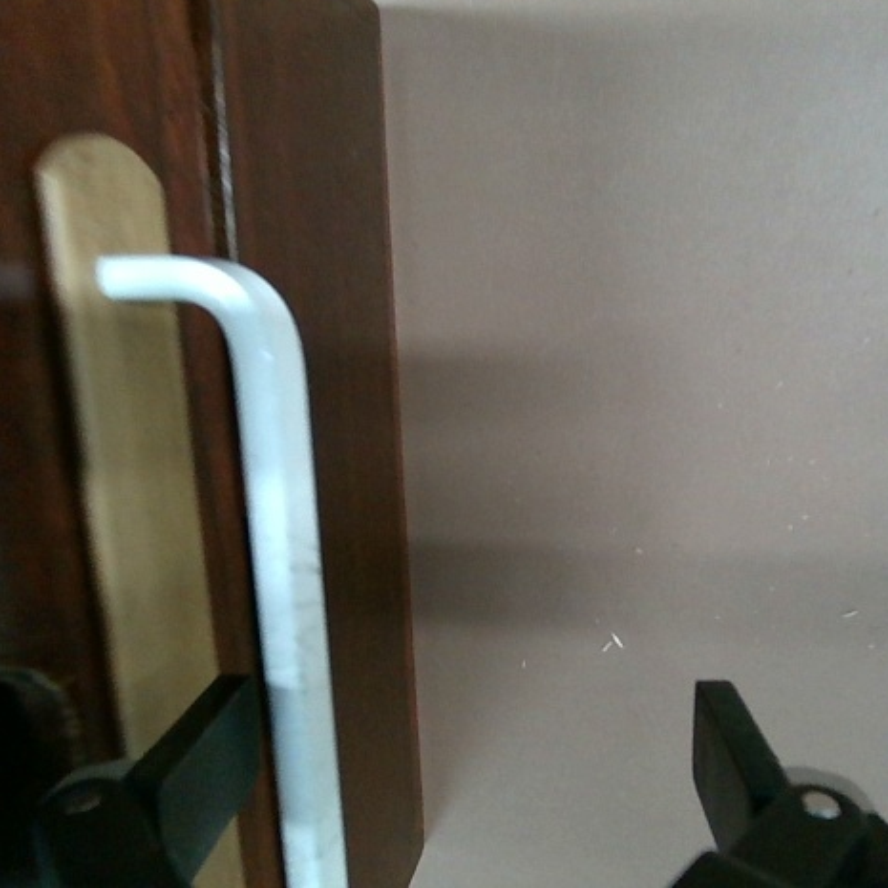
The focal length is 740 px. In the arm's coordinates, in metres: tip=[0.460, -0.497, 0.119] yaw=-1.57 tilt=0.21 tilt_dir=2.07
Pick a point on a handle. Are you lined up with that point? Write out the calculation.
Handle: pixel (277, 547)
Spot straight below the gripper: (556, 536)
Error right in the picture ≈ -0.032 m
Error up in the picture ≈ 0.047 m
Picture right, in the arm's axes = (cos(yaw), sin(yaw)) = (cos(-1.57), sin(-1.57)) = (0.001, -1.000)
Picture up, in the arm's axes = (-sin(yaw), cos(yaw)) = (1.000, 0.001)
Move = error right × picture right + error up × picture up = -0.032 × (0.001, -1.000) + 0.047 × (1.000, 0.001) = (0.047, 0.032) m
Goal = tip + move = (0.460, -0.497) + (0.047, 0.032) = (0.507, -0.465) m
Length of the move = √(0.047² + 0.032²) = 0.057 m
Lined up (within 0.02 m)? 0.057 ≥ 0.02, so no
